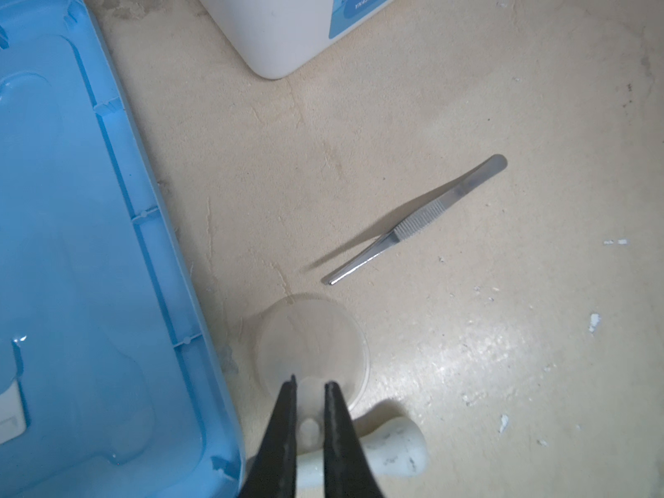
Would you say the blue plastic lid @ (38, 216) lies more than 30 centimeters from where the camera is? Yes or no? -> No.
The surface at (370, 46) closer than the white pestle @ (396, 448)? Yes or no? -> No.
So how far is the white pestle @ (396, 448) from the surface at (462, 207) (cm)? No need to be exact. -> 14 centimeters.
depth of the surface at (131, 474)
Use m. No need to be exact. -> 0.15 meters.
